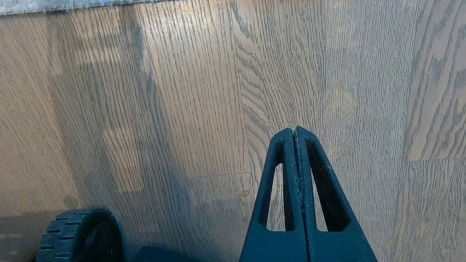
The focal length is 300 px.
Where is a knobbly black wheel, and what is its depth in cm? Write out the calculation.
Location: (81, 239)
Edges: (41, 239), (121, 239)
Apparent size = 121 − 41 = 80 px
Actual size ≈ 12.9 cm
Distance from the camera = focal length × actual size / apparent size = 300 × 12.9 / 80 = 48.4 cm
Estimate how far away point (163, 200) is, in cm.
52.4
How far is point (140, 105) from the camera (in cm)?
45.4
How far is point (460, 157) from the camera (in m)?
0.480
